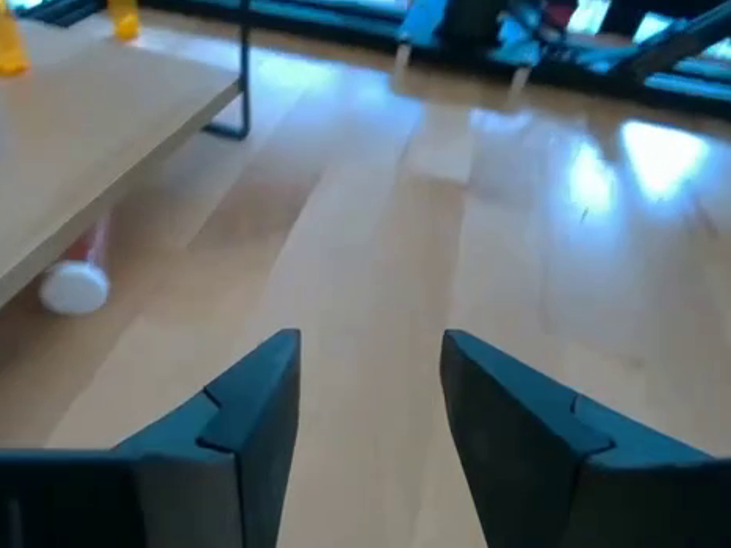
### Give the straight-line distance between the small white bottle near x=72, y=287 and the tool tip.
18.9 cm

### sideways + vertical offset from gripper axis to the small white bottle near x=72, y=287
13.2 cm left; 3.6 cm down

